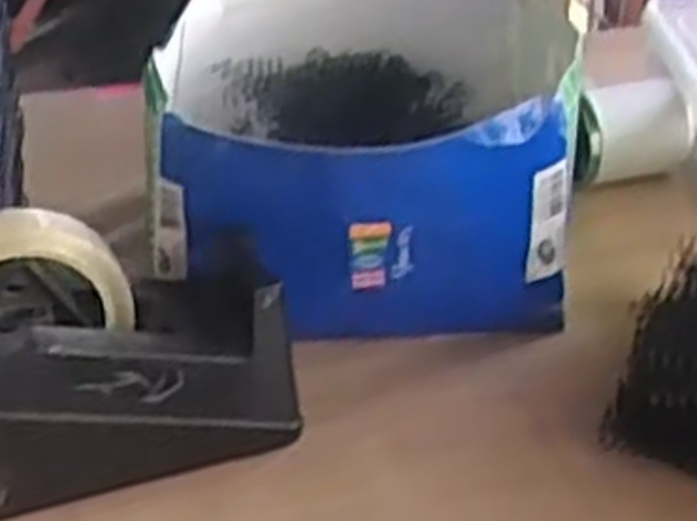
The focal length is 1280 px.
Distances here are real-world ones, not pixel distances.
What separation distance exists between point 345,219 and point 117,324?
126mm

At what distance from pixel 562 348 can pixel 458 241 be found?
0.095 m

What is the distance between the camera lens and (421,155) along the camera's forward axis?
2.050ft

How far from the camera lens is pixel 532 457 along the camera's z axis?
2.085 ft

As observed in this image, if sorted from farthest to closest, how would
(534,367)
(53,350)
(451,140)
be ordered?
(534,367), (451,140), (53,350)

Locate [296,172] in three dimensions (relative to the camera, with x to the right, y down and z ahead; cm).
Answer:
(-2.5, -4.3, 62.8)

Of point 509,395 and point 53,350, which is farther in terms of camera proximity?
point 509,395

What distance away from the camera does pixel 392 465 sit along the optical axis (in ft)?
2.048

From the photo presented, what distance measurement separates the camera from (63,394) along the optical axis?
560mm

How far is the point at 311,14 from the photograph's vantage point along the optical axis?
81.5 cm

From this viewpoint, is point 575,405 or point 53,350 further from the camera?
point 575,405

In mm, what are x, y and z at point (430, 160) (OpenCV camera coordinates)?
(39, -48, 626)

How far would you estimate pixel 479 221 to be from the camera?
0.652 m

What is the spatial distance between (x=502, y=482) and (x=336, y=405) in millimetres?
93

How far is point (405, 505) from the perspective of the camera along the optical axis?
23.71 inches

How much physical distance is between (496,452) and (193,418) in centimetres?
15.2

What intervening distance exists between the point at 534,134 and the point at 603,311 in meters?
0.136

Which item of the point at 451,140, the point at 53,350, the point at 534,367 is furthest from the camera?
the point at 534,367

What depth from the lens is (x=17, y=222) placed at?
0.559 m

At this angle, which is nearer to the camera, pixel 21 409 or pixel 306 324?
pixel 21 409

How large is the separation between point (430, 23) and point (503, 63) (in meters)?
0.054

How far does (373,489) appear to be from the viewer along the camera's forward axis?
0.610m

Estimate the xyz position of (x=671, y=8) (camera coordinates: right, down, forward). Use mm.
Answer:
(227, -177, 925)
